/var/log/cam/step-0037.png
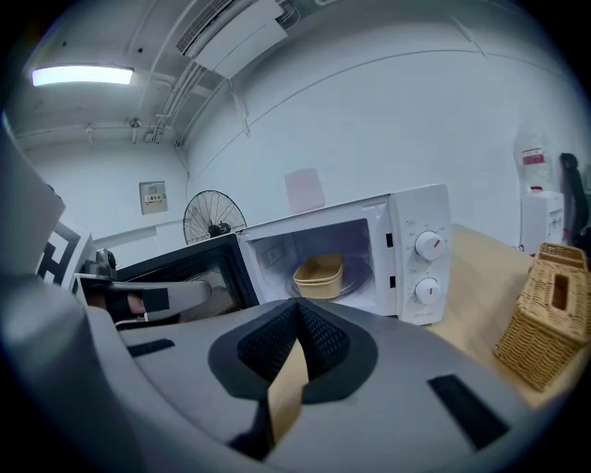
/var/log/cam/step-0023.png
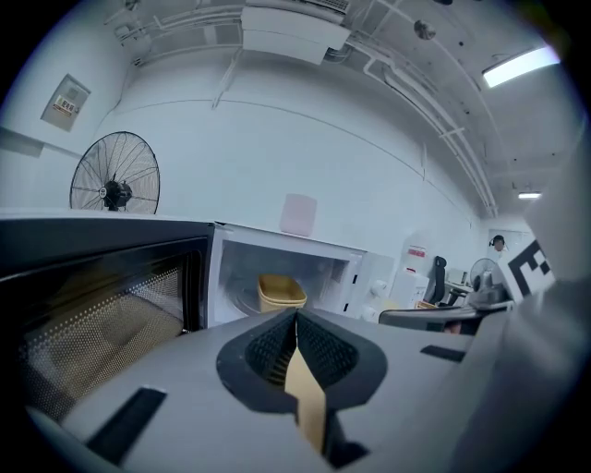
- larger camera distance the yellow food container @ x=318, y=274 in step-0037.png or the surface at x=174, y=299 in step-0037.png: The yellow food container @ x=318, y=274 in step-0037.png.
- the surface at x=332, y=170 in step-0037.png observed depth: 102.5 cm.
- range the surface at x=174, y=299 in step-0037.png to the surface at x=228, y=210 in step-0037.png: 116.3 cm.
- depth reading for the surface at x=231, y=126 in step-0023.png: 103.9 cm.
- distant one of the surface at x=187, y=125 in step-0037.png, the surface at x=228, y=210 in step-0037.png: The surface at x=187, y=125 in step-0037.png.
